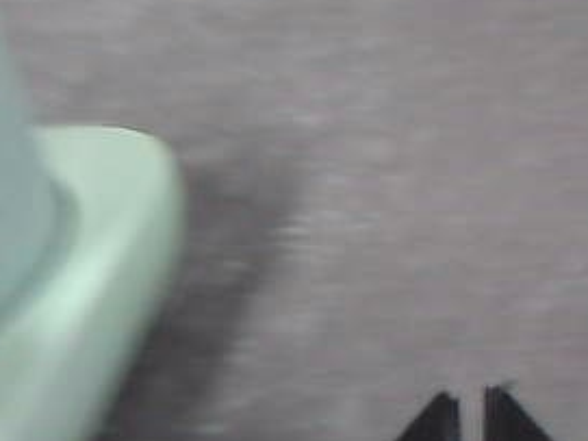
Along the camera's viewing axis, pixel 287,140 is 462 mm out.
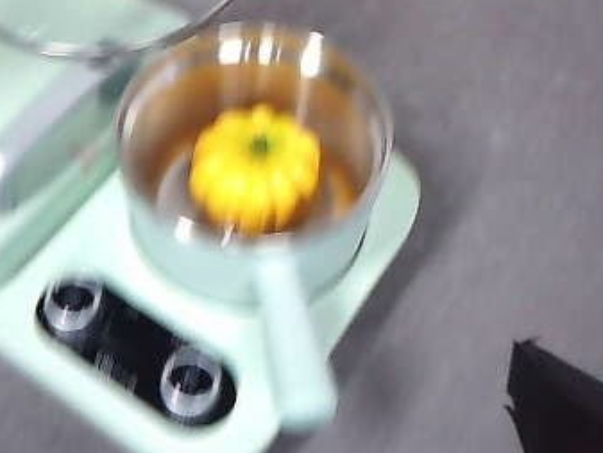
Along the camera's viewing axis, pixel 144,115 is 461 mm out.
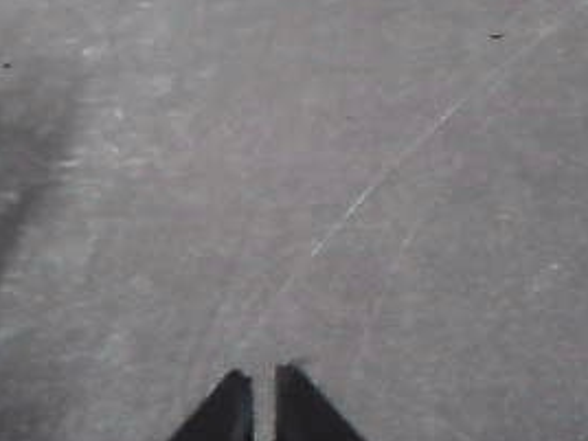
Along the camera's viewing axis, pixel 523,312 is 302 mm out.
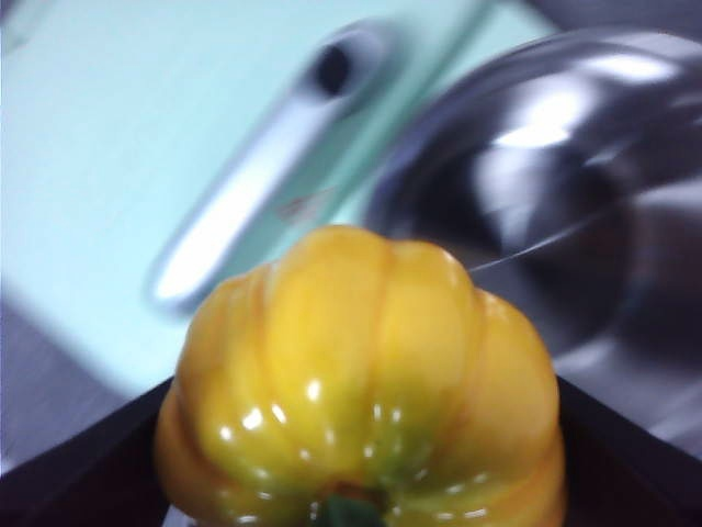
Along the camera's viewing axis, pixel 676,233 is 213 mm out.
